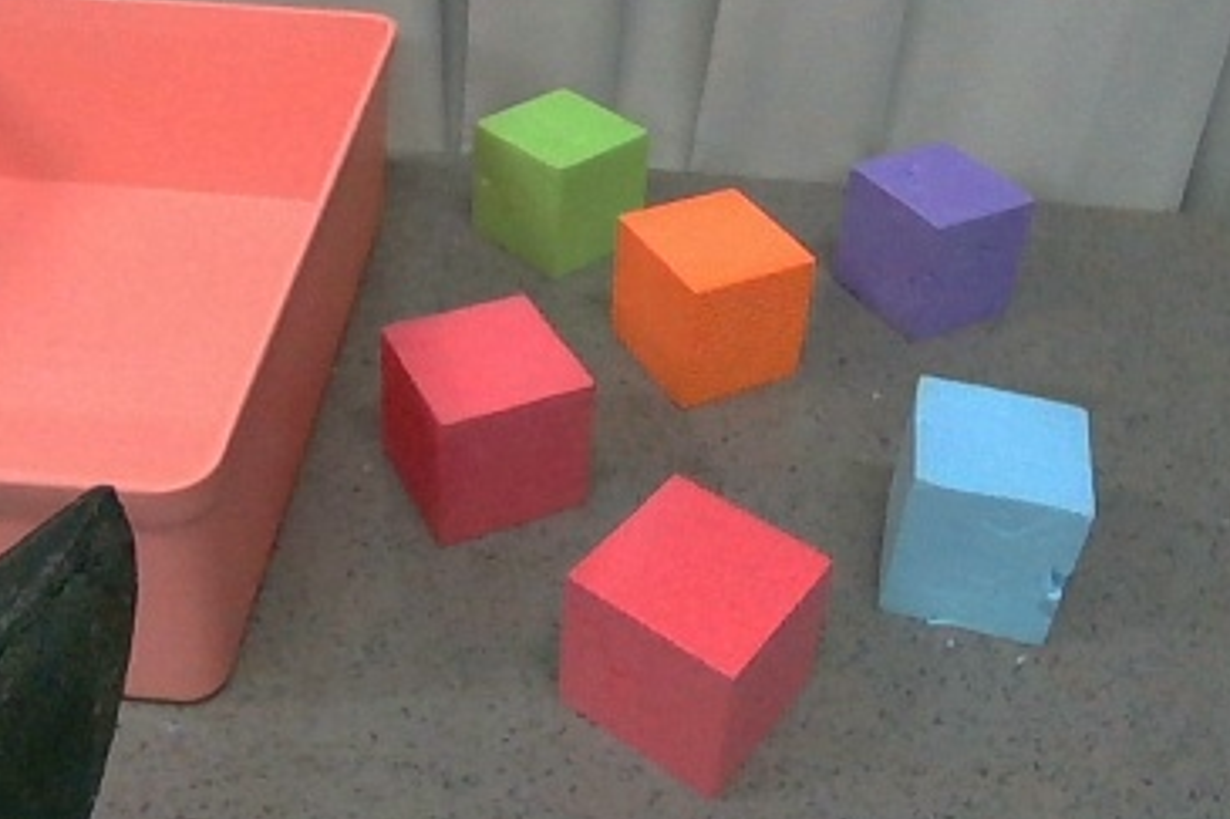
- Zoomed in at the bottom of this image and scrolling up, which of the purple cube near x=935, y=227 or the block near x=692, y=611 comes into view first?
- the block
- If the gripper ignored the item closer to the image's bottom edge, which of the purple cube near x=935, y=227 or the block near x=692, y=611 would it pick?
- the purple cube
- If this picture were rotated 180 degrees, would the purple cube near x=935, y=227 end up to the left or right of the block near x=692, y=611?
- left
